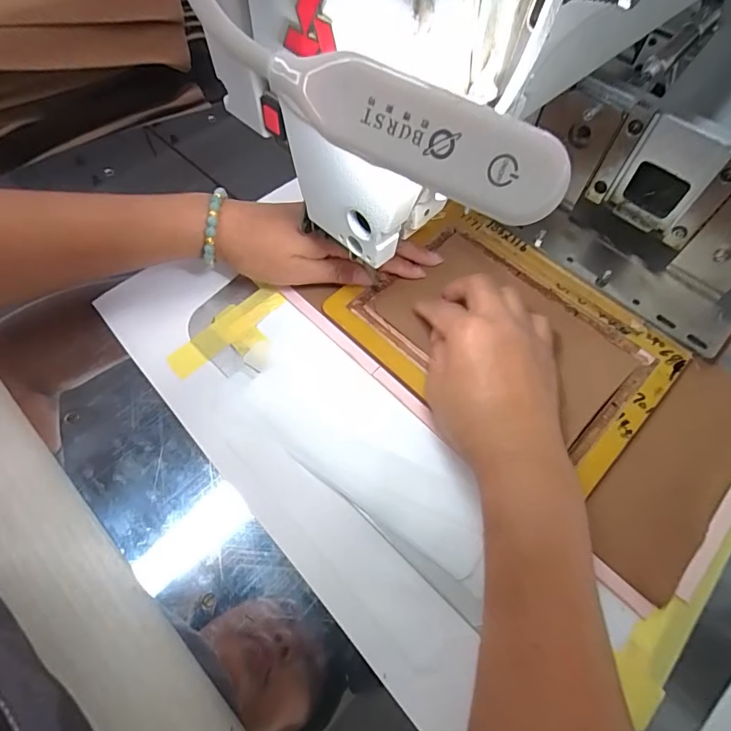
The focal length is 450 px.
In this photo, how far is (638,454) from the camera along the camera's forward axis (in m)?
0.303

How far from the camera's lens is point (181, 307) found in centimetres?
35.7

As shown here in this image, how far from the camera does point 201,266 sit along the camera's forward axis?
37.4 cm

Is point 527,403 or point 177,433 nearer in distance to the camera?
point 527,403

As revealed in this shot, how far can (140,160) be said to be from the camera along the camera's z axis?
1.882 ft

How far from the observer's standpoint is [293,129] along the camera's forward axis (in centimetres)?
23.8

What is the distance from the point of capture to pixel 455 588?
265mm

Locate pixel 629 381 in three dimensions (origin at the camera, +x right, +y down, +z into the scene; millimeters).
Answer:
(193, 12, 329)

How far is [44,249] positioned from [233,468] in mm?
194

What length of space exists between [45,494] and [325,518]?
19.0cm

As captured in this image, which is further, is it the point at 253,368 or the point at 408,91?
the point at 253,368

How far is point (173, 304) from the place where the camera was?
1.179 feet

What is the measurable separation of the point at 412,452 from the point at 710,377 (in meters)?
0.230

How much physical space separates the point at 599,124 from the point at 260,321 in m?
0.297

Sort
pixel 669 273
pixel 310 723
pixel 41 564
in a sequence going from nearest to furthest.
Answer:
pixel 41 564 < pixel 669 273 < pixel 310 723

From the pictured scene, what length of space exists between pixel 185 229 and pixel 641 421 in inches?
13.75

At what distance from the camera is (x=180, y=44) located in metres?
0.492

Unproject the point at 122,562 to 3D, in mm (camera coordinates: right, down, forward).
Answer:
(-154, 124, 283)

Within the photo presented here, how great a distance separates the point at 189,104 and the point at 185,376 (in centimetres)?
40.9

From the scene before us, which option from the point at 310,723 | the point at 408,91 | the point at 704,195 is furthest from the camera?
the point at 310,723

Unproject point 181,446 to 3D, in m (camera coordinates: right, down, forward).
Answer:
(-0.126, 0.056, 0.307)

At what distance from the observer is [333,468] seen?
297 mm

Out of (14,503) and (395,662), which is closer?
(395,662)
